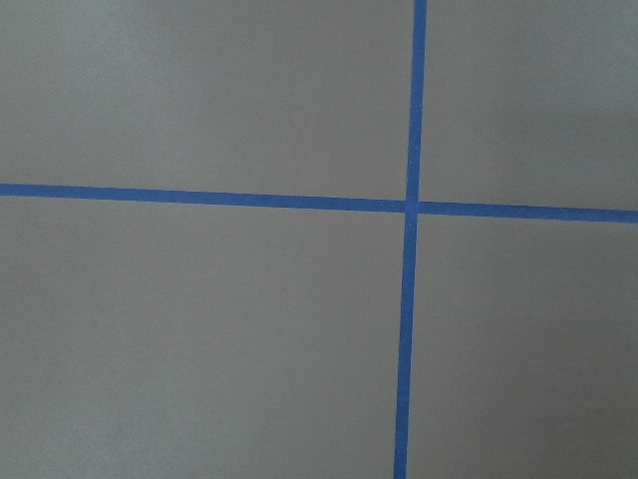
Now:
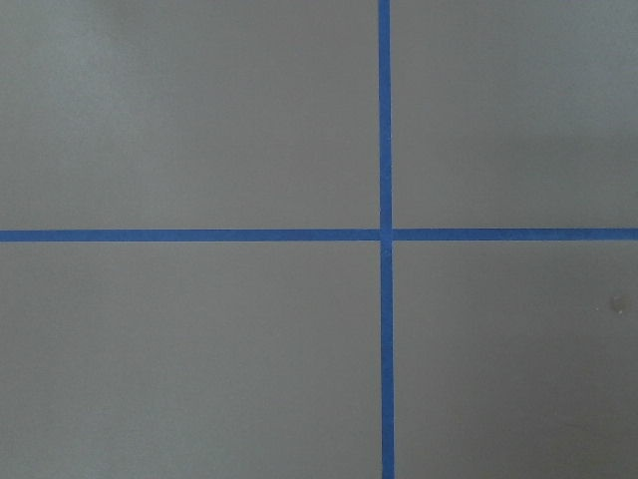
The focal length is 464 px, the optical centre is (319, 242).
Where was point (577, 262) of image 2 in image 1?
[610, 245]
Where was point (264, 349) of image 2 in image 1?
[279, 319]
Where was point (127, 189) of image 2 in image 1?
[143, 146]
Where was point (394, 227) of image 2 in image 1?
[420, 199]
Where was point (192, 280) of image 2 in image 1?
[208, 245]
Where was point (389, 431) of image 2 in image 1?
[404, 409]
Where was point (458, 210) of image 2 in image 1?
[488, 184]
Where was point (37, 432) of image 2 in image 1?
[43, 392]
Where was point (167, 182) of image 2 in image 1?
[186, 141]
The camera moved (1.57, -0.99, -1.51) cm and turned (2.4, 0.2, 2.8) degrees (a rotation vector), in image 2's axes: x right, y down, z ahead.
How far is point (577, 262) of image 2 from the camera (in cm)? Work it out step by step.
In image 1: (610, 245)
Lens distortion: small
With the camera's turn undone = (610, 245) rotated by (-2.4, -0.2, -2.8) degrees = (608, 250)
Disparity in x = 608 - 577 = 31 px
Pixels from centre = 608 - 319 = 289 px
Depth = (focal length * move right - pixels from centre * move ahead) / disparity = (464 * 1.57 - 289 * (-1.51)) / 31 = (728.48 - (-436.39)) / 31 = 1164.87 / 31 = 37.6 cm
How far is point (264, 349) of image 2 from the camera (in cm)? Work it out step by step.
In image 1: (279, 319)
Lens distortion: small
With the camera's turn undone = (279, 319) rotated by (-2.4, -0.2, -2.8) degrees = (281, 341)
Disparity in x = 281 - 264 = 17 px
Pixels from centre = 281 - 319 = -38 px
Depth = (focal length * move right - pixels from centre * move ahead) / disparity = (464 * 1.57 - (-38) * (-1.51)) / 17 = (728.48 - 57.38) / 17 = 671.1 / 17 = 39.5 cm
